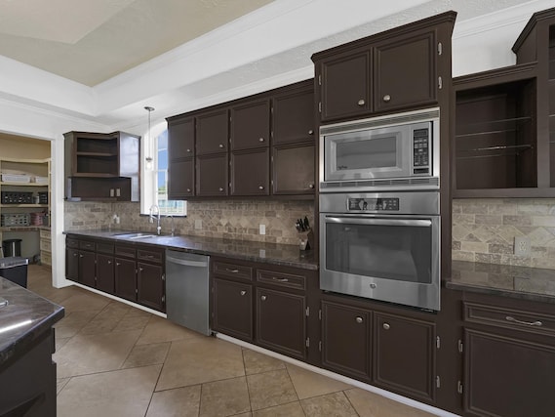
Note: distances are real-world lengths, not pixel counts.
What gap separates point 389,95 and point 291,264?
1.44 m

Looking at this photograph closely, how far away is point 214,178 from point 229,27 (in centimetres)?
154

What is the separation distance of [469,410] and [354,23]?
9.07 feet

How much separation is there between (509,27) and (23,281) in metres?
5.28

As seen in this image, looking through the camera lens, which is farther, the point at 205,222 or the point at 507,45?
the point at 205,222

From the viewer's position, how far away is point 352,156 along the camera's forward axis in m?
2.00

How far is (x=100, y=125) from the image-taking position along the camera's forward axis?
490cm

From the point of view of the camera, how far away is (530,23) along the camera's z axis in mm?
1758

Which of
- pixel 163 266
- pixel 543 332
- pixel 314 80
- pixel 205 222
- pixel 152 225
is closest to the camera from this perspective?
pixel 543 332

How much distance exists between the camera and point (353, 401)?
1915mm

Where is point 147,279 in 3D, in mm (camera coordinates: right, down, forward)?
(-1562, 859, 3309)

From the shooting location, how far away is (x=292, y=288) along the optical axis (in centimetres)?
224

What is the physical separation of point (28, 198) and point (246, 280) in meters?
6.61

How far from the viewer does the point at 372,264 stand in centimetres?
192

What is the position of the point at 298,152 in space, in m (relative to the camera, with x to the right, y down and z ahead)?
(0.21, -0.53, 2.60)

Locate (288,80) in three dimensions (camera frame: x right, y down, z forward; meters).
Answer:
(0.12, -1.39, 2.98)

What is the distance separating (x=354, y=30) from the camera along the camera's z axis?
2.20 metres

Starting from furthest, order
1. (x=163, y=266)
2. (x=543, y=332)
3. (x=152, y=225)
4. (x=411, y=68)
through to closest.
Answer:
(x=152, y=225)
(x=163, y=266)
(x=411, y=68)
(x=543, y=332)

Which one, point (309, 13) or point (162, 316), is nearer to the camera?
point (309, 13)

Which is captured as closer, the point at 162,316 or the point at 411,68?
the point at 411,68

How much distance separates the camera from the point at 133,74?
3656 mm

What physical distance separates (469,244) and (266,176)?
186 centimetres

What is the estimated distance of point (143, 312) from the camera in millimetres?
3516
